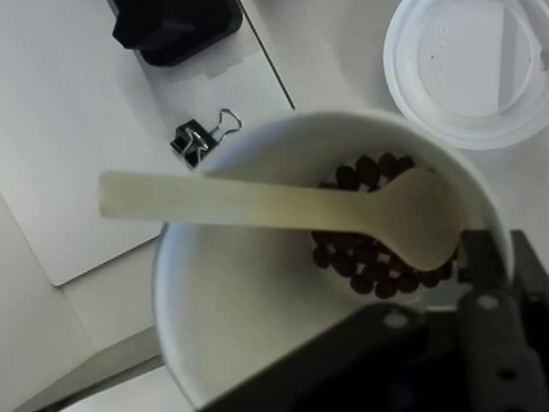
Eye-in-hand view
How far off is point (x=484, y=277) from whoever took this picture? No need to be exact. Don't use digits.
Five inches
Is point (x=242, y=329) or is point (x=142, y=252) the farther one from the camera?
Point (x=142, y=252)
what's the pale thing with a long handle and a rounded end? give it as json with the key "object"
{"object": "spoon"}
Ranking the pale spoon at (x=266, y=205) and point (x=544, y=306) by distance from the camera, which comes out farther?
The pale spoon at (x=266, y=205)
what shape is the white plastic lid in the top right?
the lid is round.
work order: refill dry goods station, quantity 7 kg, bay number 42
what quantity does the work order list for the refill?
the work order lists 7 kg.
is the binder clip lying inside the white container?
no, it's outside the container
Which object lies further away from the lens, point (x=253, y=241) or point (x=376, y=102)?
Point (x=376, y=102)
